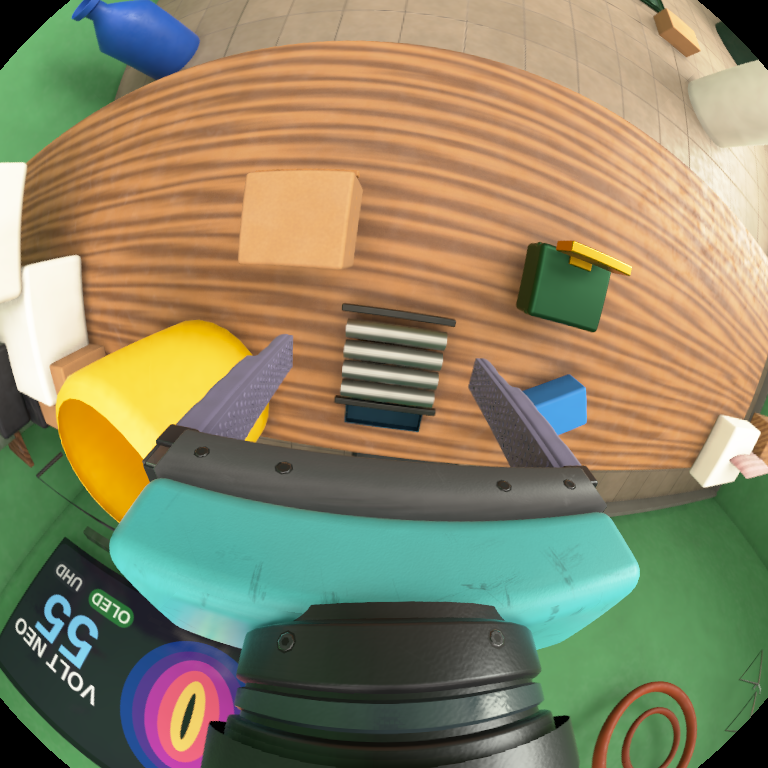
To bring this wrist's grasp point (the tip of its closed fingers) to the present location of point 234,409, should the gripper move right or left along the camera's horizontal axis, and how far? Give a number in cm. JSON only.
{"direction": "left", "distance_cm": 6.2}

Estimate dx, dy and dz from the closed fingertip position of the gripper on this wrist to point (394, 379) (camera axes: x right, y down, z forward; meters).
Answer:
(0.020, 0.007, 0.344)

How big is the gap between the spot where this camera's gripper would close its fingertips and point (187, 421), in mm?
138

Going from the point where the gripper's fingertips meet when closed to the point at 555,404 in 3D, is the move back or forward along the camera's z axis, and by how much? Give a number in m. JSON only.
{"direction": "forward", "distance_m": 0.335}

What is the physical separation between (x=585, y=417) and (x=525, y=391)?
155 millimetres

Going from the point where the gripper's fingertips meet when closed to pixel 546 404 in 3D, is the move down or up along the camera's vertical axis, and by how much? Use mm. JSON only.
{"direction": "down", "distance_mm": 57}

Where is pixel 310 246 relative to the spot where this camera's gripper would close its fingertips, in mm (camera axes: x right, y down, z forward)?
(-99, -169, 157)

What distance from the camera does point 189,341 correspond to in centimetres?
47.4

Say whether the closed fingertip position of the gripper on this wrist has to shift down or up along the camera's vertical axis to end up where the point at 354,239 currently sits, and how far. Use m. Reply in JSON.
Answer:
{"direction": "up", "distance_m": 0.213}

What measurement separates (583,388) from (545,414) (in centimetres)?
10.2

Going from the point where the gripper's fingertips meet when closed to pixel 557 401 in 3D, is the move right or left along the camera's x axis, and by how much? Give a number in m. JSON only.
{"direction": "right", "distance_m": 0.355}

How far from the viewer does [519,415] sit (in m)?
0.136

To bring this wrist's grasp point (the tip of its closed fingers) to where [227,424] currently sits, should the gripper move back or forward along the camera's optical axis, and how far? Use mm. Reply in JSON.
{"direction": "back", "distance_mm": 101}

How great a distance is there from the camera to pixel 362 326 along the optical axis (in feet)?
1.691

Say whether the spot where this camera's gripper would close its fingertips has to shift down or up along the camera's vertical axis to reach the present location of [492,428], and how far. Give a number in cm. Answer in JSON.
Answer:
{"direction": "down", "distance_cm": 4.1}

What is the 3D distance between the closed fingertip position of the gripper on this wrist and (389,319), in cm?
37.7

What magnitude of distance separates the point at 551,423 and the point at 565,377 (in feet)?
0.375

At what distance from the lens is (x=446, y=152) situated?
427mm

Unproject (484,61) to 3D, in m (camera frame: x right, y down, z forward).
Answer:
(0.203, -0.652, 0.322)

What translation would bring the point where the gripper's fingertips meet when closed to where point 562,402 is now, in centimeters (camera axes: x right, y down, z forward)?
(36.8, 5.4, 33.3)
